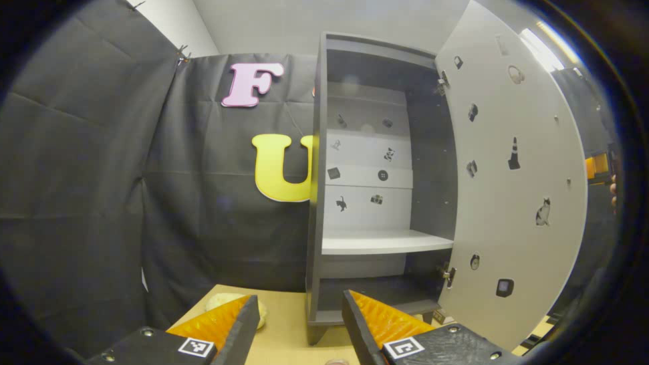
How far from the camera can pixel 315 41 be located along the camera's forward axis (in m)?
1.99

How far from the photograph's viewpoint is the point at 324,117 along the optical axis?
1.487ft

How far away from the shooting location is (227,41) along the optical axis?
1.85 metres

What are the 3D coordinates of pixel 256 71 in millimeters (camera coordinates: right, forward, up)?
(-340, 949, 669)

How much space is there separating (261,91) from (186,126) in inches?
15.99

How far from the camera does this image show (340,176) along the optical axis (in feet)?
2.47

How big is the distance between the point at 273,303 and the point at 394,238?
1.774ft

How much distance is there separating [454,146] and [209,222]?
3.064 feet

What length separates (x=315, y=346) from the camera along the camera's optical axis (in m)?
0.44

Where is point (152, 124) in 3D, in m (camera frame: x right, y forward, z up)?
(-0.805, 0.741, 0.331)

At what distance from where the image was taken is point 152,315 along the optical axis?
572mm

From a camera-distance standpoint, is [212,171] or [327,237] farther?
[212,171]

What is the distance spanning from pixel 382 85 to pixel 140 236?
1.27 meters

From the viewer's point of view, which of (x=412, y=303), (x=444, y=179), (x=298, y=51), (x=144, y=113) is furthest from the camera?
(x=298, y=51)

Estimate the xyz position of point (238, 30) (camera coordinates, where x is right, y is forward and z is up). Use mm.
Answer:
(-889, 1686, 1982)

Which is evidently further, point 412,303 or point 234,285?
point 234,285

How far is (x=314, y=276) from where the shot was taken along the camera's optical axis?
41.9 cm

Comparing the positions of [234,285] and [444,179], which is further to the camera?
[234,285]

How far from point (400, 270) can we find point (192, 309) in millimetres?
787

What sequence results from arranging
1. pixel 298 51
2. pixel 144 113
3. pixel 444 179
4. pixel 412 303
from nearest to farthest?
pixel 412 303
pixel 444 179
pixel 144 113
pixel 298 51

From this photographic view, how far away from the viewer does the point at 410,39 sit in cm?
172.9

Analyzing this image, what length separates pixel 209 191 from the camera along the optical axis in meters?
0.80

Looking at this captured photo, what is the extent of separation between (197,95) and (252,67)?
1.111 feet
